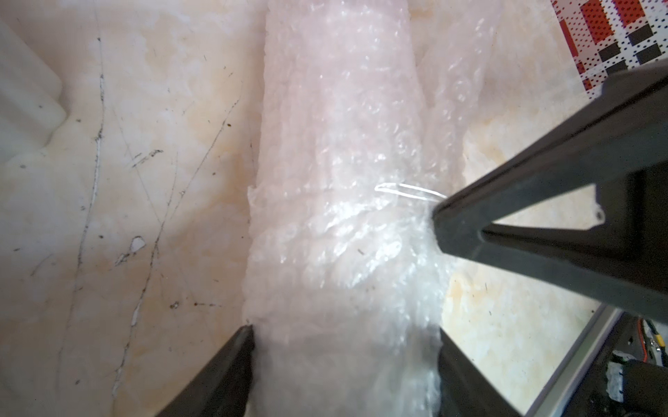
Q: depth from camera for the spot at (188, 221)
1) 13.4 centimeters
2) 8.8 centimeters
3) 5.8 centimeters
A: 1)
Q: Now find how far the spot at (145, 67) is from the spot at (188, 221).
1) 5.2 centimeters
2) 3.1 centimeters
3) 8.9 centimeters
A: 3)
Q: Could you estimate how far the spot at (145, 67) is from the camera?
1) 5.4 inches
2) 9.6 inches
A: 1)
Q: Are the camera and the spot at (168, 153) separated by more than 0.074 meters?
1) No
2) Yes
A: 2)
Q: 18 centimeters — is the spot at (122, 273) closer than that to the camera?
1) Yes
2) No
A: 1)
